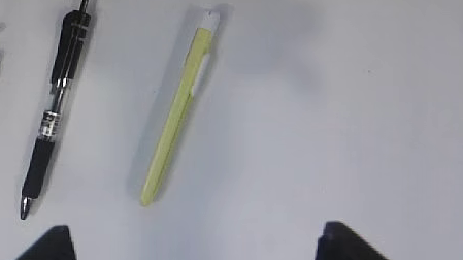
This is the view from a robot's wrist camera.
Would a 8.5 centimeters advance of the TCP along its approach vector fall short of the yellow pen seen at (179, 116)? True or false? True.
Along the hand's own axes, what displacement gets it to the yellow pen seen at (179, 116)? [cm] 0.4 centimeters to the left, 4.7 centimeters down and 18.8 centimeters forward.
